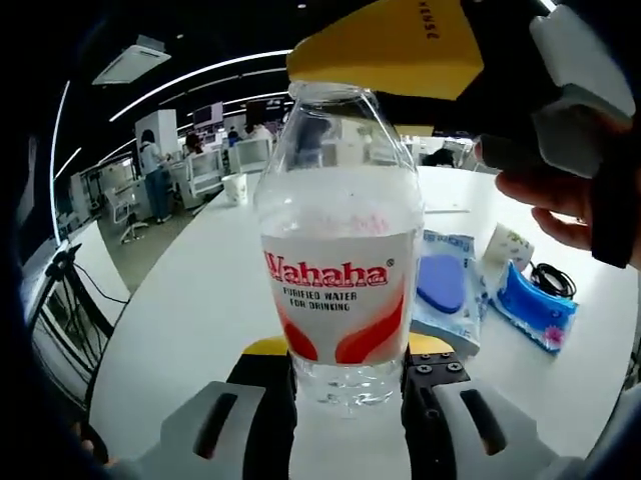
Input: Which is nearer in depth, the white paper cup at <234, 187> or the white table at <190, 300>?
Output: white table
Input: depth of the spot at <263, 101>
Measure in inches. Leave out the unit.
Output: 99.1
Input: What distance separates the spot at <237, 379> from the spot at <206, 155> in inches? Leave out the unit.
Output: 111.1
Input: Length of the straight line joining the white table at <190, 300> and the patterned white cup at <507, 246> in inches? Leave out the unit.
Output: 18.6
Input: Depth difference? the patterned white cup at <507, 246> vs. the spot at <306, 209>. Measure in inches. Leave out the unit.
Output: 7.9
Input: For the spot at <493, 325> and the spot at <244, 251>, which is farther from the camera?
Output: spot at <244, 251>
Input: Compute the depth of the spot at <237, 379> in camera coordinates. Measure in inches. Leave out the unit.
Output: 2.5
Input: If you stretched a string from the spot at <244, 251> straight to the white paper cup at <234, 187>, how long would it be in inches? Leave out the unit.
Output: 10.3
